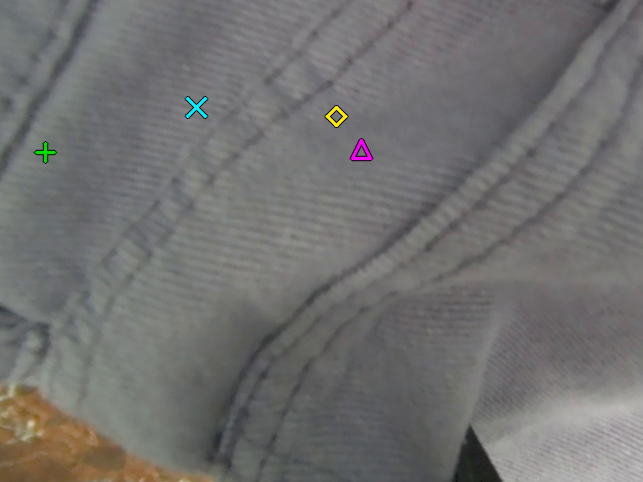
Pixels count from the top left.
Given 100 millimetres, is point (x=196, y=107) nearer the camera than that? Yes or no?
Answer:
yes
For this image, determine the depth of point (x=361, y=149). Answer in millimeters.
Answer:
Roughly 66 millimetres from the viewpoint.
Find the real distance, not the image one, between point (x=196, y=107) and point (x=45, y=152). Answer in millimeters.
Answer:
approx 24 millimetres
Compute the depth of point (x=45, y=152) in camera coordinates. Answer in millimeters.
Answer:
The depth is 70 millimetres.
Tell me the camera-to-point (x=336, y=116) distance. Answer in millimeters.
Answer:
Roughly 66 millimetres.
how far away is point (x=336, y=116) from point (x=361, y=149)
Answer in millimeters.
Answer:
Straight line: 7 millimetres.
